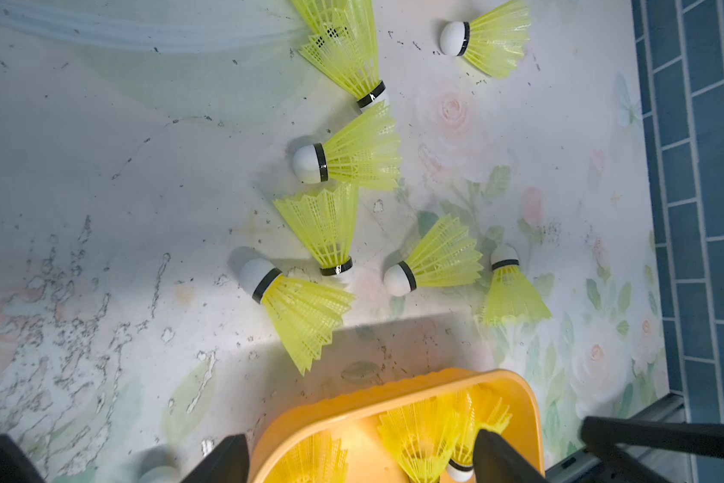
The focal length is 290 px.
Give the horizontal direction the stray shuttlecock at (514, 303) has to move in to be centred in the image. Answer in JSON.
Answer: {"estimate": "left"}
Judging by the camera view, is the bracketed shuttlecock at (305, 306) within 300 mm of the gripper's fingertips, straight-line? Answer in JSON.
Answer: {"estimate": true}
